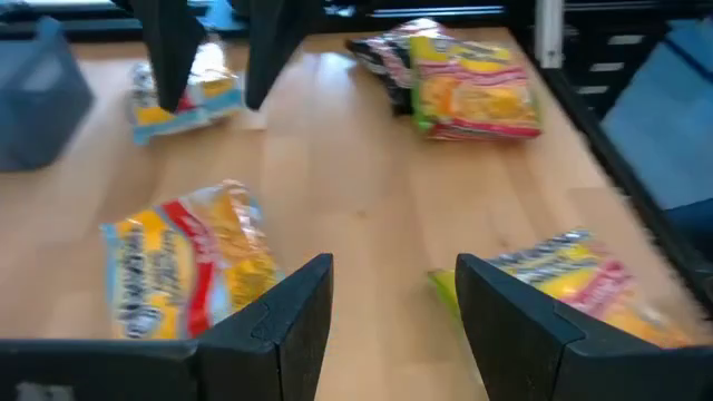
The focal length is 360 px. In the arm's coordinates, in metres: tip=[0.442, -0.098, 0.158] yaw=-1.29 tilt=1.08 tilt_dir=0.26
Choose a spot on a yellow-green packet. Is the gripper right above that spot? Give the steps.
Yellow-green packet: at (579, 277)
Where the gripper would land: below the picture
Offset right in the picture: about 0.141 m
Offset up in the picture: about 0.064 m
Picture right, in the arm's axes = (cos(yaw), sin(yaw)) = (cos(-1.29), sin(-1.29)) = (0.277, -0.961)
Picture up, in the arm's axes = (-sin(yaw), cos(yaw)) = (0.961, 0.277)
Move = offset right * picture right + offset up * picture up = 0.141 * (0.277, -0.961) + 0.064 * (0.961, 0.277) = (0.101, -0.118) m
Goal = tip + move = (0.442, -0.098) + (0.101, -0.118) = (0.543, -0.216) m
Length of the move = sqrt(0.101^2 + (-0.118)^2) = 0.155 m
Lined up (within 0.02 m)? 0.155 >= 0.02, so no
